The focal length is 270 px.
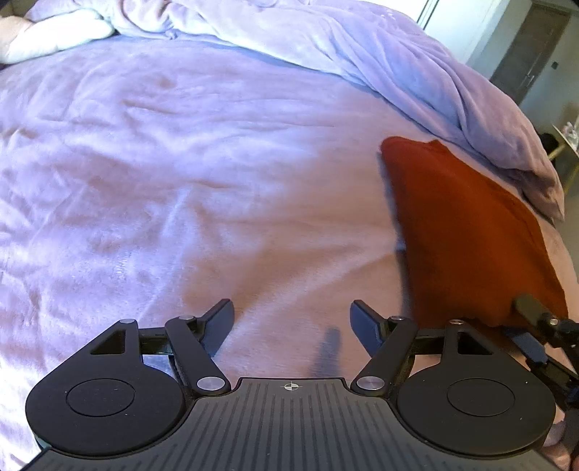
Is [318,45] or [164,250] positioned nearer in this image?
[164,250]

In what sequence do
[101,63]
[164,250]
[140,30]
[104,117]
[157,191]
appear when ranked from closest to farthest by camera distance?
[164,250], [157,191], [104,117], [101,63], [140,30]

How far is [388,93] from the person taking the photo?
1.394 feet

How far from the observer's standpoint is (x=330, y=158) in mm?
282

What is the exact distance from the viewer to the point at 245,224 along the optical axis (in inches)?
7.96

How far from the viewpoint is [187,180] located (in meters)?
0.219

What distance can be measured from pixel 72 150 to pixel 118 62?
0.274 meters

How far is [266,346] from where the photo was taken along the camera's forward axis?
0.504 ft

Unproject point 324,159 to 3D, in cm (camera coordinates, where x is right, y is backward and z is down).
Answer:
(3.7, -27.8, -8.6)

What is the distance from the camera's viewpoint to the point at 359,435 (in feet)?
0.145

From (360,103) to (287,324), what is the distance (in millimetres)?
383

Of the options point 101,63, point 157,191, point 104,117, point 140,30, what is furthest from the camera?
point 140,30

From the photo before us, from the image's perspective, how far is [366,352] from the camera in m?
0.167

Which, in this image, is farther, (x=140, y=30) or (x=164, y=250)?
(x=140, y=30)

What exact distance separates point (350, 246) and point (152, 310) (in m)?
0.155

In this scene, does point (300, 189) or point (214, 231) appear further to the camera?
point (300, 189)

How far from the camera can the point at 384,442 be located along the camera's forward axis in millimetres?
41

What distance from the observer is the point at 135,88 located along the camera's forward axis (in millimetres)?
278

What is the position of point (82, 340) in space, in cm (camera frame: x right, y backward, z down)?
(-13.0, -12.3, 6.2)

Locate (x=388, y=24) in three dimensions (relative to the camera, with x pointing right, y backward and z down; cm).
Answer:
(29.9, -59.0, -65.8)

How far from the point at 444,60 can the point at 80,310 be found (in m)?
0.667

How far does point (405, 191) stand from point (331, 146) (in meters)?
0.102

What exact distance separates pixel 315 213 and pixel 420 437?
198 mm
